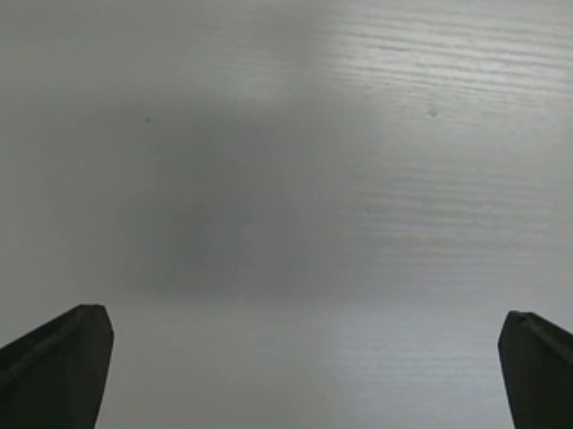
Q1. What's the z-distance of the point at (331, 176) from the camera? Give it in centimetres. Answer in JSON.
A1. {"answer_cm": 32.9}

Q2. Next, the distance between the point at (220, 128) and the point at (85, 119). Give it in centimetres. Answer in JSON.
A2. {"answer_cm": 6.1}

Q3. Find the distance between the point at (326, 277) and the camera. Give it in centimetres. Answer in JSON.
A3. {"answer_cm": 34.1}

